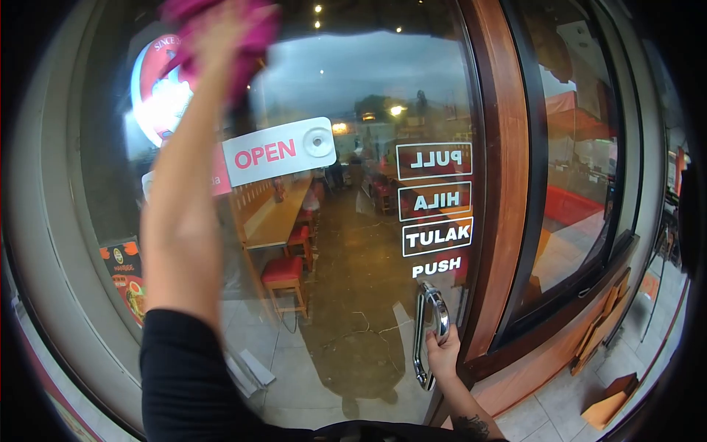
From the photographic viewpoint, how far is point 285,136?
29.0cm

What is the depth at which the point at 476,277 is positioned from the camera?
398 mm

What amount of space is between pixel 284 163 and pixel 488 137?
1.044 ft

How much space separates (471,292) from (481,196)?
0.683 ft

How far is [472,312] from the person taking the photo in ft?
1.370

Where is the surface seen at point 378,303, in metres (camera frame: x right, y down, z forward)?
(0.248, 0.737, 1.961)

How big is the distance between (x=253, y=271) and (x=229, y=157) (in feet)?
4.872

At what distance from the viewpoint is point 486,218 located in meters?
0.347

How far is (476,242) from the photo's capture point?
38.9 centimetres

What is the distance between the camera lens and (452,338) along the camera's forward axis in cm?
34.4

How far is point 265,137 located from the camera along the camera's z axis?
287 mm

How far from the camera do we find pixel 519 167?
0.292m

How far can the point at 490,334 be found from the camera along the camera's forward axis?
43.0 centimetres

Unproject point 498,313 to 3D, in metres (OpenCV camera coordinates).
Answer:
(0.336, 0.208, 0.407)

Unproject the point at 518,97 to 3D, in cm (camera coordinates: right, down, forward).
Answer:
(27.3, -20.2, 25.2)
